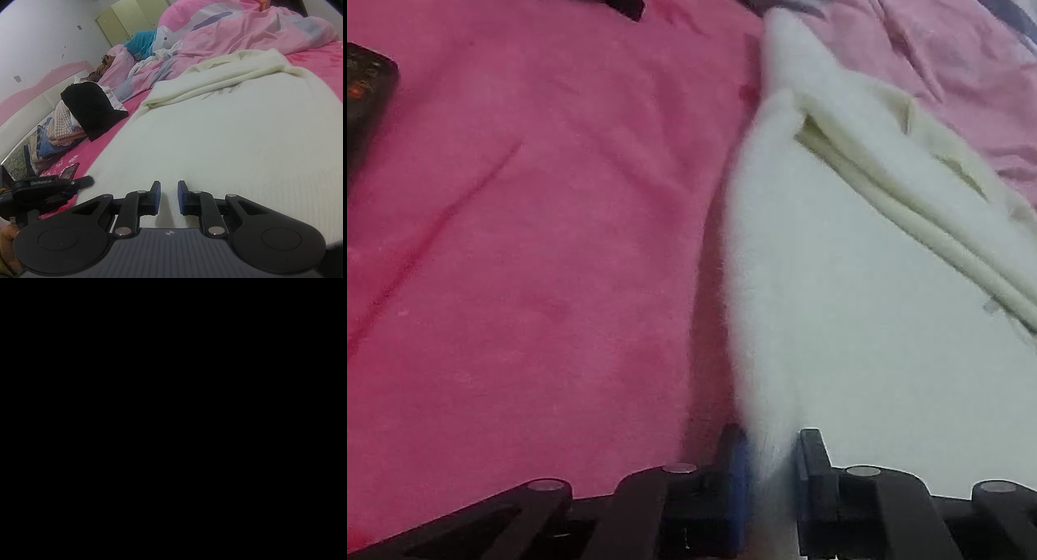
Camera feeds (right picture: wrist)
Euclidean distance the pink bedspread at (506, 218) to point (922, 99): 21 in.
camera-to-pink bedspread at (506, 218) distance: 7 in.
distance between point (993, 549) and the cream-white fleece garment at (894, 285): 10 in.
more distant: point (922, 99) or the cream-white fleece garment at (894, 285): Point (922, 99).
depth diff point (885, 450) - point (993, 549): 5 in.
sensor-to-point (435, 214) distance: 6 in.
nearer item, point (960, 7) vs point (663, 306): Point (663, 306).
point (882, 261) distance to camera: 13 in.
